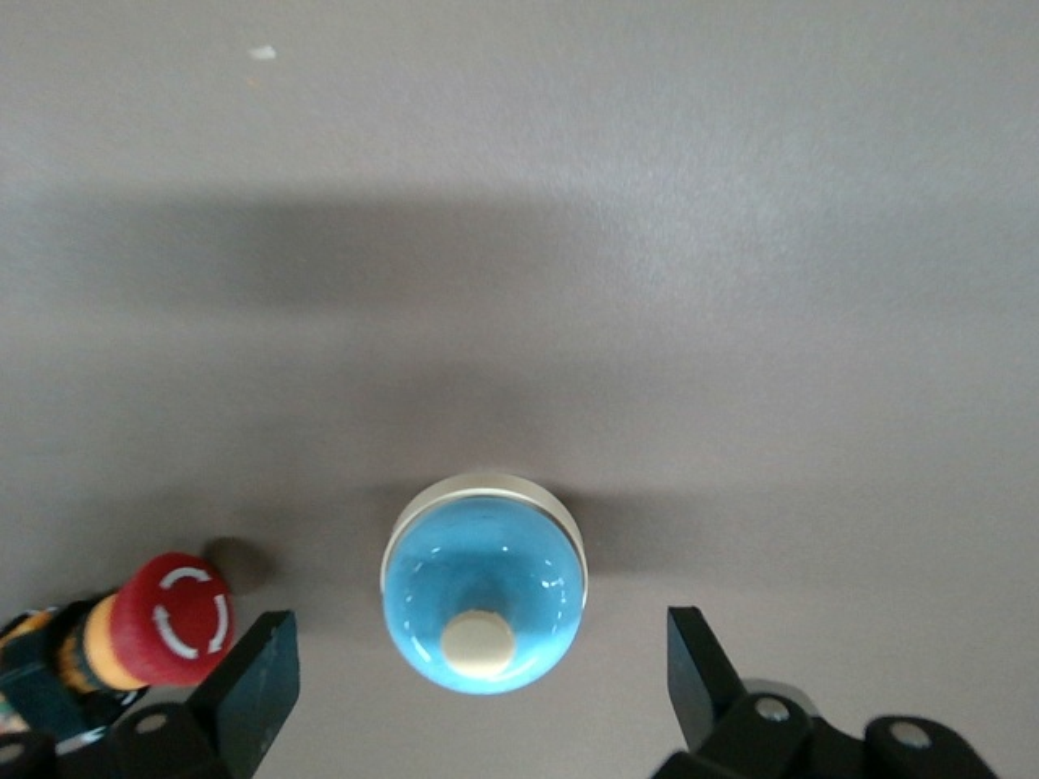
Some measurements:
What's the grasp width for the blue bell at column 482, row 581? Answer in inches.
It's about 2.3 inches across.
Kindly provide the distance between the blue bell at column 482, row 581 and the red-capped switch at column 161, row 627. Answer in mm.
It's about 93 millimetres.
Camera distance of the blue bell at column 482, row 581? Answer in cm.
It's 16.1 centimetres away.
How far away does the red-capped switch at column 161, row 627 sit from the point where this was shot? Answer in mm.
Depth: 173 millimetres.
